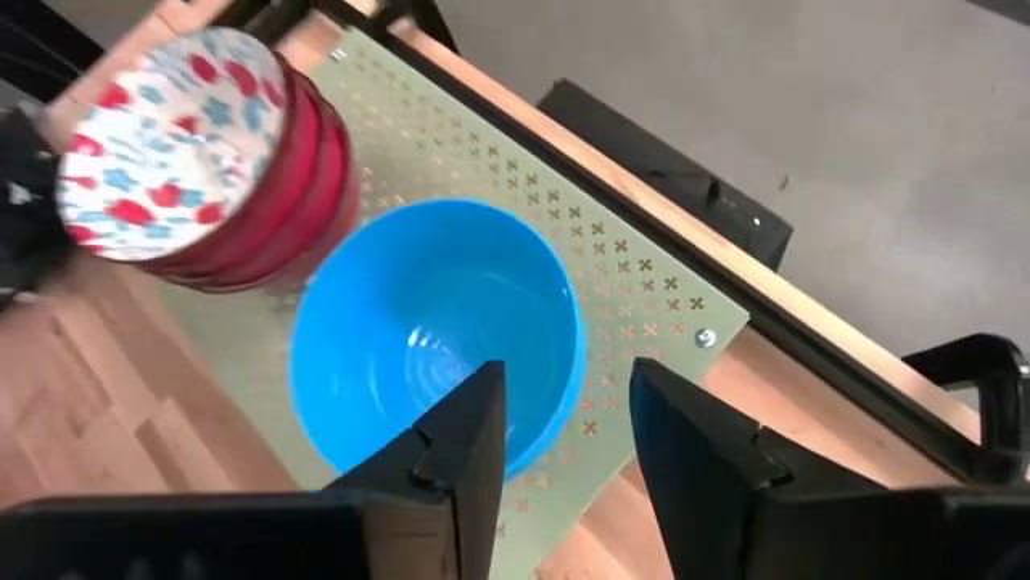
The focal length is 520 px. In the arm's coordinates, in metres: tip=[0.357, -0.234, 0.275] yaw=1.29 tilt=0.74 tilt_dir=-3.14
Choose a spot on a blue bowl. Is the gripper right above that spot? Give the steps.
Blue bowl: pixel (438, 297)
Going straight down, the gripper lands at: (635, 450)
Offset right in the picture: about -0.083 m
Offset up in the picture: about 0.064 m
Picture right, in the arm's axes = (cos(yaw), sin(yaw)) = (cos(1.29), sin(1.29)) = (0.277, 0.961)
Picture up, in the arm's axes = (-sin(yaw), cos(yaw)) = (-0.961, 0.277)
Move = offset right * picture right + offset up * picture up = -0.083 * (0.277, 0.961) + 0.064 * (-0.961, 0.277) = (-0.084, -0.062) m
Goal = tip + move = (0.357, -0.234) + (-0.084, -0.062) = (0.273, -0.296) m
Length of the move = sqrt((-0.084)^2 + (-0.062)^2) = 0.104 m
Lined up (within 0.02 m)? 0.104 >= 0.02, so no
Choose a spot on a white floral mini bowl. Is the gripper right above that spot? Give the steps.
White floral mini bowl: pixel (166, 160)
Going straight down, the gripper lands at: (635, 450)
Offset right in the picture: about -0.228 m
Offset up in the picture: about 0.138 m
Picture right, in the arm's axes = (cos(yaw), sin(yaw)) = (cos(1.29), sin(1.29)) = (0.277, 0.961)
Picture up, in the arm's axes = (-sin(yaw), cos(yaw)) = (-0.961, 0.277)
Move = offset right * picture right + offset up * picture up = -0.228 * (0.277, 0.961) + 0.138 * (-0.961, 0.277) = (-0.196, -0.181) m
Goal = tip + move = (0.357, -0.234) + (-0.196, -0.181) = (0.161, -0.415) m
Length of the move = sqrt((-0.196)^2 + (-0.181)^2) = 0.267 m
Lined up (within 0.02 m)? 0.267 >= 0.02, so no
